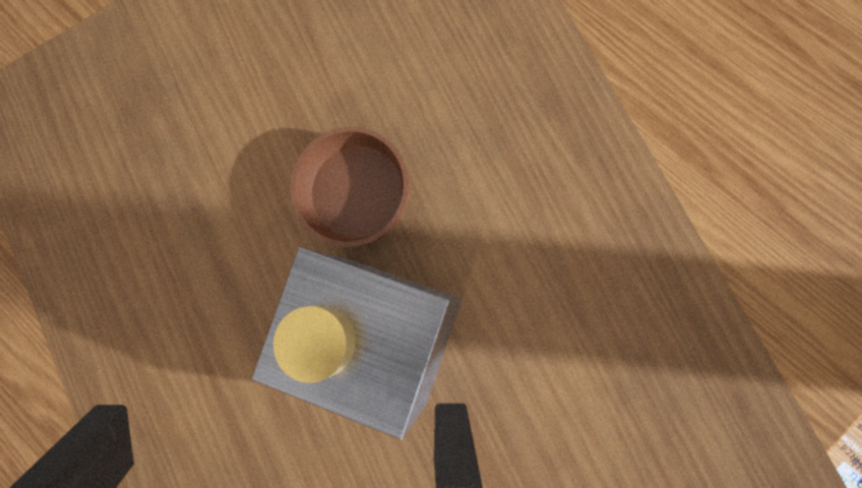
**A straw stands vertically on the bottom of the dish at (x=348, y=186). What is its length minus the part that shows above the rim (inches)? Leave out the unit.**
0.6

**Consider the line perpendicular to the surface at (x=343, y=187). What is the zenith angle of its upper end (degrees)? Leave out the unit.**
0

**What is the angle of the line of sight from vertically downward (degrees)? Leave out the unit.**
9

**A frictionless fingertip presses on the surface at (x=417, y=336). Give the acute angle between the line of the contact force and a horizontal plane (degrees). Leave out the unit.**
90

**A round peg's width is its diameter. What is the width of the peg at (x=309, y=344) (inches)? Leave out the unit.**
1.2

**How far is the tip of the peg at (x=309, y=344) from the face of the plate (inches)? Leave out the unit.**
0.5

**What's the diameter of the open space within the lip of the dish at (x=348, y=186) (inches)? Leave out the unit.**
2.3

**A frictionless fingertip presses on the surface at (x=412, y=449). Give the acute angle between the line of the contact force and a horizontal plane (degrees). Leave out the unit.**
90

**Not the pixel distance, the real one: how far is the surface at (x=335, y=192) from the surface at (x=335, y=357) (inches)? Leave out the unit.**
4.5

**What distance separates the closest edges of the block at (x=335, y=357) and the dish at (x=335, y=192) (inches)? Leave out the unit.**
0.2

